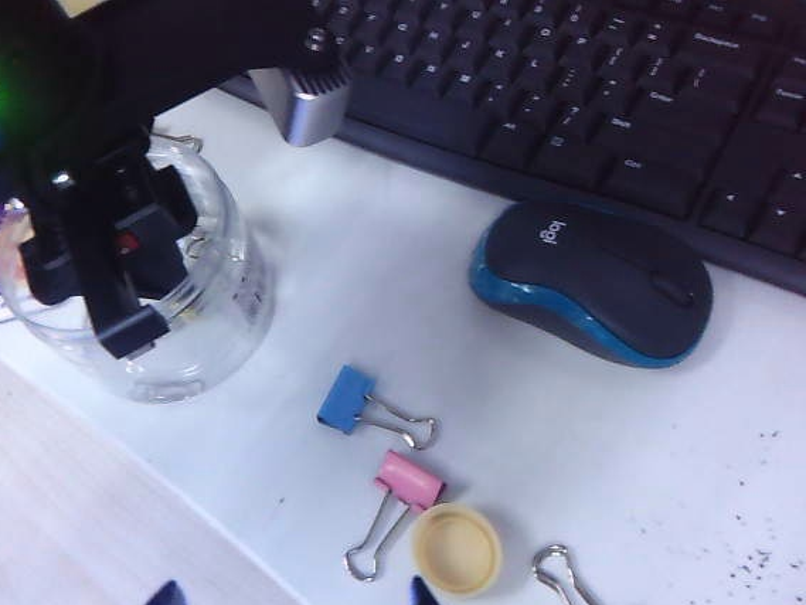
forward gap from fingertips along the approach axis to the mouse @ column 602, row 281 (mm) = 164
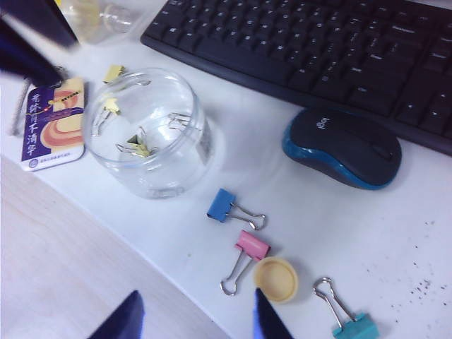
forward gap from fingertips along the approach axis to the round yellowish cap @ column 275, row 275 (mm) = 104
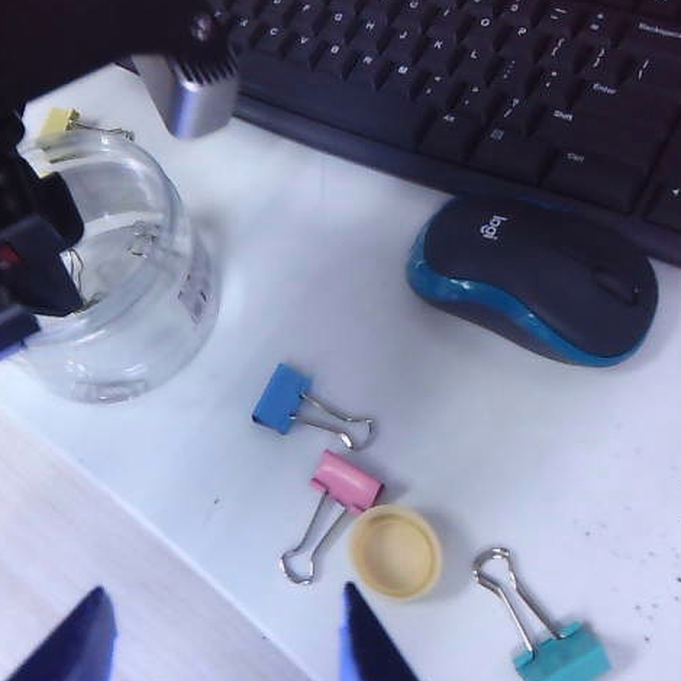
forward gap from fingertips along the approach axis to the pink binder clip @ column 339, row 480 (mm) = 125
